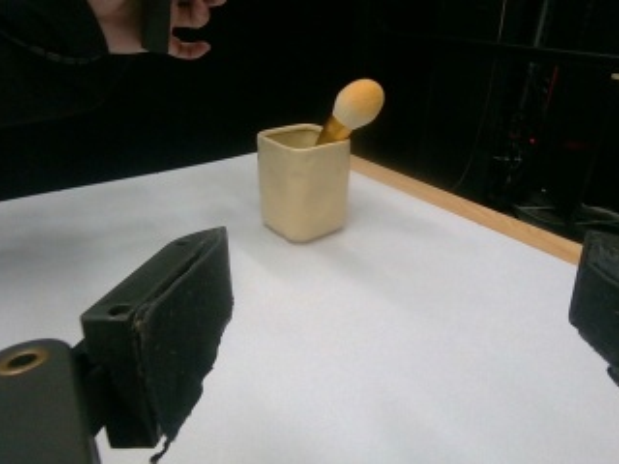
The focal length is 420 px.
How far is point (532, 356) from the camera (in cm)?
32.6
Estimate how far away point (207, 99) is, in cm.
129.7
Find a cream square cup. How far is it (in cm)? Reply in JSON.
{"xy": [300, 167], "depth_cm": 41.1}
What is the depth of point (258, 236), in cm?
47.0
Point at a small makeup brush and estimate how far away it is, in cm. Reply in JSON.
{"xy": [360, 97], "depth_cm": 41.0}
